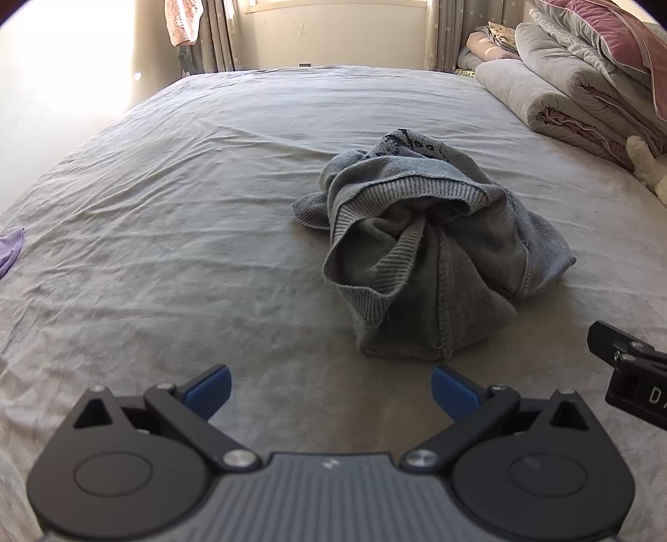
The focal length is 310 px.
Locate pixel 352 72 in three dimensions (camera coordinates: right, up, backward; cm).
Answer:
(8.2, 86.3, -98.9)

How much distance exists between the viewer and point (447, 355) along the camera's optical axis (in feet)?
0.65

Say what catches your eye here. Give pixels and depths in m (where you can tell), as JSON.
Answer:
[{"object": "grey knitted sweater", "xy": [433, 246], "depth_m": 0.194}, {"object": "purple cloth", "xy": [10, 249]}, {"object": "grey bed sheet", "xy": [187, 217], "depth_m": 0.336}]

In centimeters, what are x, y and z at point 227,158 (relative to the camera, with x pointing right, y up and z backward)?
(-16.5, 21.7, -44.5)

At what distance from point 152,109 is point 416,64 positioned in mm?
1903

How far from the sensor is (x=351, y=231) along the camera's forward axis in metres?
0.20

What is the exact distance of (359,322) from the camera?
0.20 metres

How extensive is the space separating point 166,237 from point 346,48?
229.5cm

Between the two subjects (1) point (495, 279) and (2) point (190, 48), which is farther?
(2) point (190, 48)

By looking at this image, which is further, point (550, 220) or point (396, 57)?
point (396, 57)

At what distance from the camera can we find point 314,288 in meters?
0.26

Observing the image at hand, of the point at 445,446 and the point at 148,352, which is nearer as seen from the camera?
the point at 445,446

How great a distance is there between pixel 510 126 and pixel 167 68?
2352 mm

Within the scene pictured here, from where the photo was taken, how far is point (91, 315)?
23.6cm

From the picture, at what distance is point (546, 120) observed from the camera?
54.0 centimetres

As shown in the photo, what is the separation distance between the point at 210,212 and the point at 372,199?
8.66 inches

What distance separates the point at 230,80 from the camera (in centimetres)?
102.0

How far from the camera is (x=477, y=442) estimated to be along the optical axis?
0.06m
